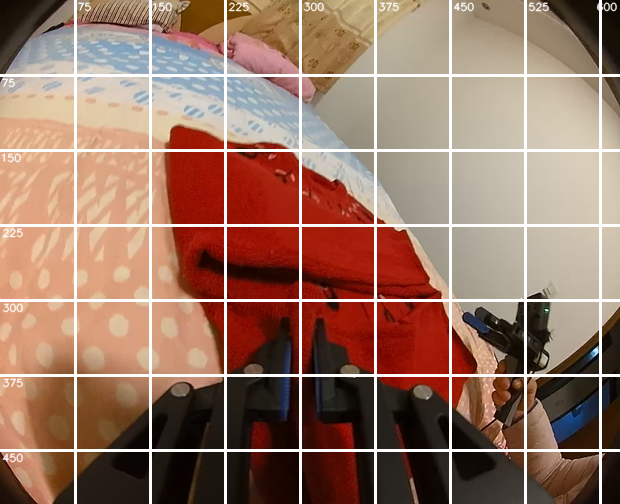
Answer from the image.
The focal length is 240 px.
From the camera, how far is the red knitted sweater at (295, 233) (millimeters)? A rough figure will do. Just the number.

170

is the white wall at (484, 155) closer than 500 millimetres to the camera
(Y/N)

N.

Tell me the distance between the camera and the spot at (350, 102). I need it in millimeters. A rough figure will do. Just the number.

1751

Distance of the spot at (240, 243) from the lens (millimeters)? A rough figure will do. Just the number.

126

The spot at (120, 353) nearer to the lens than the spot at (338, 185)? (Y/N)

Y.

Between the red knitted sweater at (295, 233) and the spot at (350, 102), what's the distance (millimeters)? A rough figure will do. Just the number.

2181

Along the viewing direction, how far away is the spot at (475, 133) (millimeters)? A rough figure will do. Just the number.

1139

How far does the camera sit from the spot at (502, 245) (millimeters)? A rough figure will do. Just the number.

1057

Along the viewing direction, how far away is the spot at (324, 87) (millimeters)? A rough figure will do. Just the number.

1496

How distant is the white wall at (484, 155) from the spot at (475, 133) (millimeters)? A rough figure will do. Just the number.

190

